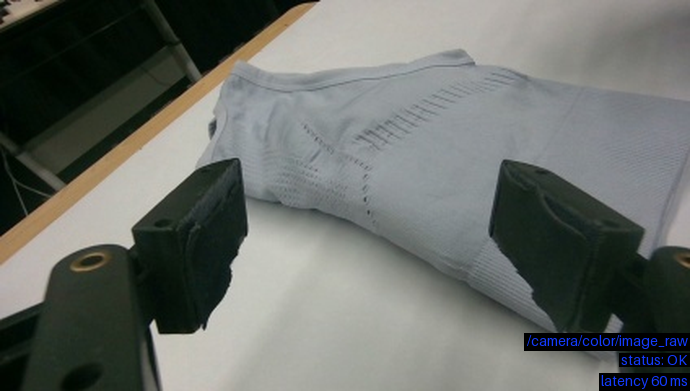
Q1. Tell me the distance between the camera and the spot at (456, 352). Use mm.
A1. around 151 millimetres

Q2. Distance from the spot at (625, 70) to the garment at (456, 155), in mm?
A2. around 165 millimetres

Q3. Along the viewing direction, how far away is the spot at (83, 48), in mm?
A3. around 1394 millimetres

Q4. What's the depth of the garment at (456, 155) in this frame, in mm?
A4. around 179 millimetres

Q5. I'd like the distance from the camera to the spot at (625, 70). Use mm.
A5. around 242 millimetres

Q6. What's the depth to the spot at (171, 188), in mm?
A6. around 302 millimetres

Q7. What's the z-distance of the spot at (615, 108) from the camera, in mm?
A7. around 197 millimetres

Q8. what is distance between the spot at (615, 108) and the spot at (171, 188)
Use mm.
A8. around 321 millimetres

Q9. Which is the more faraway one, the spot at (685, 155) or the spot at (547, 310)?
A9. the spot at (685, 155)

